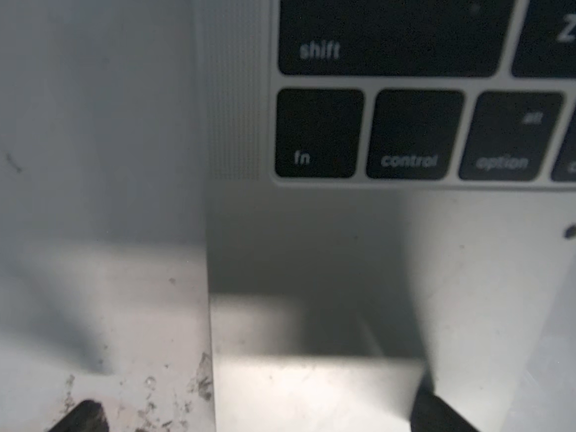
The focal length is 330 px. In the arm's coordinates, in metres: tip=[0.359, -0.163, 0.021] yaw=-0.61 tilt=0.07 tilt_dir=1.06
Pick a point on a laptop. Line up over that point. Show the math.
Laptop: at (472, 66)
Where the gripper would land: (260, 391)
Error right in the picture ≈ 0.041 m
Error up in the picture ≈ 0.083 m
Picture right, in the arm's axes = (cos(yaw), sin(yaw)) = (cos(-0.61), sin(-0.61)) = (0.820, -0.573)
Picture up, in the arm's axes = (-sin(yaw), cos(yaw)) = (0.573, 0.820)
Move = error right * picture right + error up * picture up = 0.041 * (0.820, -0.573) + 0.083 * (0.573, 0.820) = (0.081, 0.045) m
Goal = tip + move = (0.359, -0.163) + (0.081, 0.045) = (0.440, -0.118) m
Length of the move = sqrt(0.081^2 + 0.045^2) = 0.093 m
Lined up to begin with (within 0.02 m)? 0.093 >= 0.02, so no
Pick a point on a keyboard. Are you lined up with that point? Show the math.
Keyboard: at (512, 41)
Where the gripper would land: (260, 391)
Error right in the picture ≈ 0.046 m
Error up in the picture ≈ 0.087 m
Picture right, in the arm's axes = (cos(yaw), sin(yaw)) = (cos(-0.61), sin(-0.61)) = (0.820, -0.573)
Picture up, in the arm's axes = (-sin(yaw), cos(yaw)) = (0.573, 0.820)
Move = error right * picture right + error up * picture up = 0.046 * (0.820, -0.573) + 0.087 * (0.573, 0.820) = (0.088, 0.045) m
Goal = tip + move = (0.359, -0.163) + (0.088, 0.045) = (0.447, -0.118) m
Length of the move = sqrt(0.088^2 + 0.045^2) = 0.099 m
Lined up (within 0.02 m)? 0.099 >= 0.02, so no
